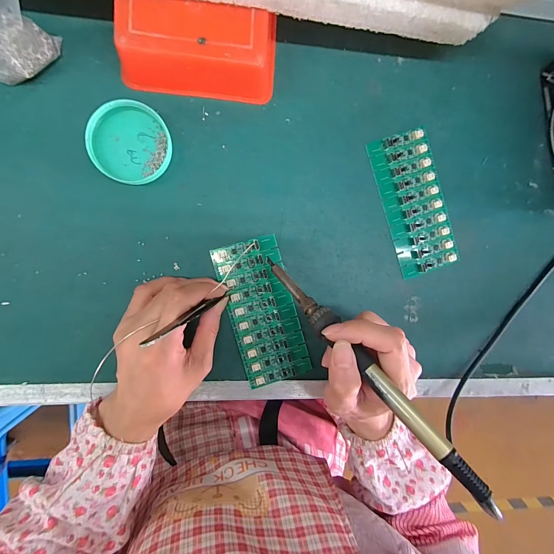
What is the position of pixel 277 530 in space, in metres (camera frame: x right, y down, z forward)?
(0.001, 0.205, 0.238)

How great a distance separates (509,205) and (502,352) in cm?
15.7

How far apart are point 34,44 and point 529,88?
0.452 meters

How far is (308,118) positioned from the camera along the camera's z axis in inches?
10.97

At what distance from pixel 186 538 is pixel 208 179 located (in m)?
0.293

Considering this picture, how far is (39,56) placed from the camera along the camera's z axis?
0.237 m

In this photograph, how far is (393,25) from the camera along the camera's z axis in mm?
239

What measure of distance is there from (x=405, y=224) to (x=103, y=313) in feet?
0.992

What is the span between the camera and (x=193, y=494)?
0.889ft

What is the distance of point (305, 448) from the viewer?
0.396 metres

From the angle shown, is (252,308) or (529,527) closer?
(252,308)

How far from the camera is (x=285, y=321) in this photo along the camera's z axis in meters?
0.288

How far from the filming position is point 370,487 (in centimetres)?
26.8

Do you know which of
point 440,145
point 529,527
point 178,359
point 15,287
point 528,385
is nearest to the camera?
point 178,359

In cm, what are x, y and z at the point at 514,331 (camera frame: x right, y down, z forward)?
(25.8, 5.9, 31.9)

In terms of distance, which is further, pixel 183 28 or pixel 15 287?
pixel 15 287

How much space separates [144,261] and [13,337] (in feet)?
0.437

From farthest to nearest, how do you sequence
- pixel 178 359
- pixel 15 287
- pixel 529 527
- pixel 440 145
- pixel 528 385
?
pixel 529 527 → pixel 528 385 → pixel 440 145 → pixel 15 287 → pixel 178 359

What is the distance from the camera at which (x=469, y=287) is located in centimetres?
31.0

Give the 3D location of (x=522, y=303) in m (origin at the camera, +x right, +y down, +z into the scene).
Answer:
(0.262, 0.028, 0.314)

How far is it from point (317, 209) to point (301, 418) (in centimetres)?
30.4

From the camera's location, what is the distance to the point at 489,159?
30.2 centimetres

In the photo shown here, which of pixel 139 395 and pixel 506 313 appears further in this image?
pixel 506 313
